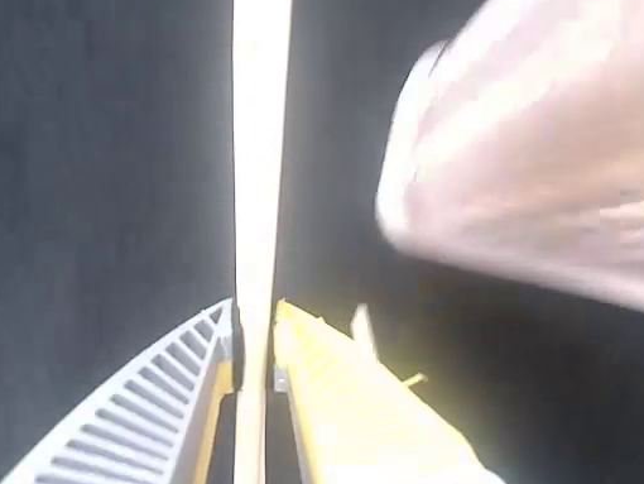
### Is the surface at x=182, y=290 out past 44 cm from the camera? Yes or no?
no

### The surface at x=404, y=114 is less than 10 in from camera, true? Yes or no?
yes

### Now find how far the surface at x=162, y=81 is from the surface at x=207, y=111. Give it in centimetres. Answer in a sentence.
The 3D distance between the surface at x=207, y=111 and the surface at x=162, y=81 comes to 1.9 cm.

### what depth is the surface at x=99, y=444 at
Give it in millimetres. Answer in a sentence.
The z-distance from the camera to the surface at x=99, y=444 is 85 mm.

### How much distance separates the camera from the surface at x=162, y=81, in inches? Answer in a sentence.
In this image, the depth of the surface at x=162, y=81 is roughly 7.9 in.

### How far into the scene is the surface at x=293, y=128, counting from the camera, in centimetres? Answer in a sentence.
The z-distance from the camera to the surface at x=293, y=128 is 20.8 cm.

